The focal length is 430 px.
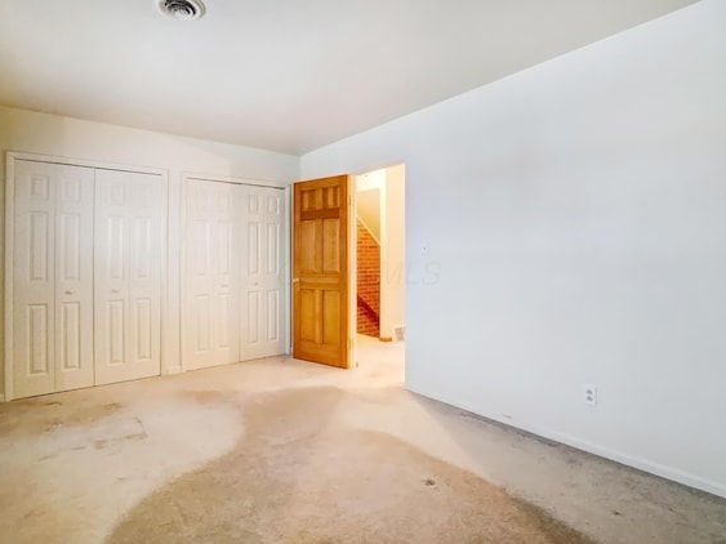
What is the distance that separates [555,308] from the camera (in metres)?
2.75

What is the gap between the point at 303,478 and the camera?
222 centimetres

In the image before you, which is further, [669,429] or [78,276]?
[78,276]

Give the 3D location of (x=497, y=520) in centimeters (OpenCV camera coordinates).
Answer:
(58, 108, 187)

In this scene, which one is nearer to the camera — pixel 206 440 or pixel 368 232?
pixel 206 440

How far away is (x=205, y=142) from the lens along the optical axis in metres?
4.47

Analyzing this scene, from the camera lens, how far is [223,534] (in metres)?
1.77

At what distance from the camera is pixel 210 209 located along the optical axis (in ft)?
14.9

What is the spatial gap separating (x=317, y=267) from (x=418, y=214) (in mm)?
1468

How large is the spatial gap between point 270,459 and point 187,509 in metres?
0.56

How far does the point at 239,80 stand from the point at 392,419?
2.61m

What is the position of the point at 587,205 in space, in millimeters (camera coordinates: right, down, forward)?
(1340, -398, 2585)

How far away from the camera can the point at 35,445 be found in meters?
2.63

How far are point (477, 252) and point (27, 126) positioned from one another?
3.81 metres

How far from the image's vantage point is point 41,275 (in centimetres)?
362

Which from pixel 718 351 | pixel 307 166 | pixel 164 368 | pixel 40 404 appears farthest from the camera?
pixel 307 166

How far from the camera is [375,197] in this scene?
6279 millimetres

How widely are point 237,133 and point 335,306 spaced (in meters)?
1.99

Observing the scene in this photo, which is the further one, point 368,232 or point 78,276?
point 368,232

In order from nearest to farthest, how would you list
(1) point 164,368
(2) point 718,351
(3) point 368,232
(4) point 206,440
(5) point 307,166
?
(2) point 718,351
(4) point 206,440
(1) point 164,368
(5) point 307,166
(3) point 368,232

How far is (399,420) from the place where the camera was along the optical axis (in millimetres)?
3066

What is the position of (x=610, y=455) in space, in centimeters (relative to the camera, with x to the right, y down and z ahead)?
(141, 105, 247)

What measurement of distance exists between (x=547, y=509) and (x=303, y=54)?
273 centimetres
